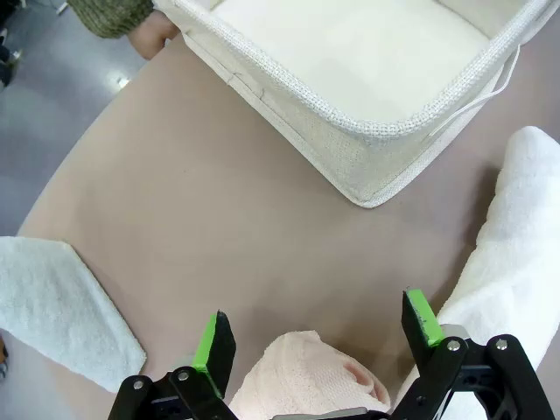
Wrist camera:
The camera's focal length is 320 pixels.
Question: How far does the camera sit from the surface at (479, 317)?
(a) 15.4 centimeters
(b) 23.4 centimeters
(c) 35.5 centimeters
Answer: a

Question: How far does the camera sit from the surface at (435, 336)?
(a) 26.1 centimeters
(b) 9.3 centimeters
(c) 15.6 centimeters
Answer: b

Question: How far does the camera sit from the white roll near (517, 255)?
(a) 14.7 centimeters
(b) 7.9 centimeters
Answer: a

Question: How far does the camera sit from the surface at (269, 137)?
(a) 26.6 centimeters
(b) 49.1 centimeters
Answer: a

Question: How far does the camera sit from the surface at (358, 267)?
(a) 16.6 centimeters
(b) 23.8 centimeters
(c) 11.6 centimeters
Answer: b

